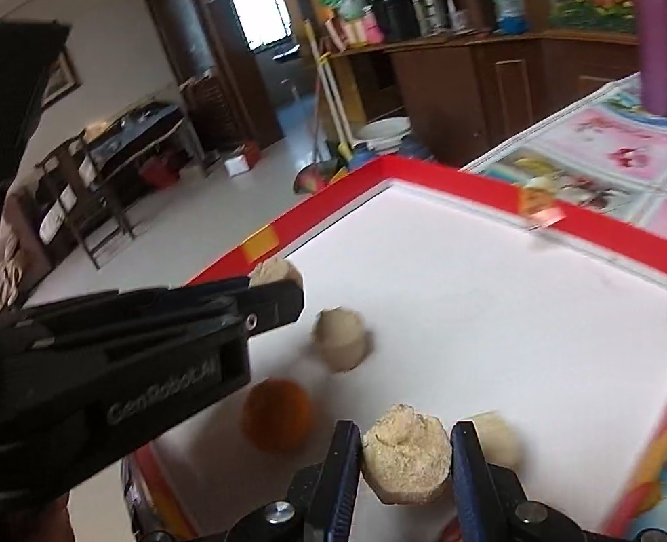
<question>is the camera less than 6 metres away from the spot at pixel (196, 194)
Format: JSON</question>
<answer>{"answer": true}</answer>
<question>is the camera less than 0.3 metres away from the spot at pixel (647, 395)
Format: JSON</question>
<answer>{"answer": true}</answer>
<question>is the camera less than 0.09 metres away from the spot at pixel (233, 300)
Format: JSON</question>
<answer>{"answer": false}</answer>
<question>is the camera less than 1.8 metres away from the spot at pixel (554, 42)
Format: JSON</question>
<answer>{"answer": true}</answer>
